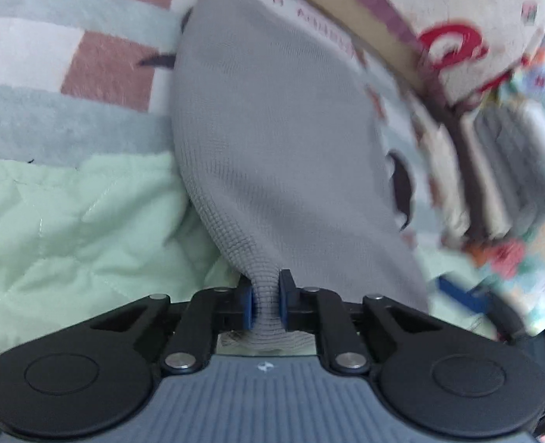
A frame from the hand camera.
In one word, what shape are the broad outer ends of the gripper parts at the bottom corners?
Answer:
Round
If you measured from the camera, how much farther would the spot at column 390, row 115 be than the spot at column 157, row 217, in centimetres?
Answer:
Close to 34.5cm.
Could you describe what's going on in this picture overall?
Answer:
A black gripper reaches in from the bottom, with its fingertips at a gathered part of a grey ribbed cloth. The cloth lies over pale green fabric and a patterned cover with grey, white and brown patches. More fabrics in various colours appear blurred toward the upper right.
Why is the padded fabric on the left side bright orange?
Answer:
It isn't orange; it's pale mint green.
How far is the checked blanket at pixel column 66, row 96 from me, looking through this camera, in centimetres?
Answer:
About 14.6cm from the camera.
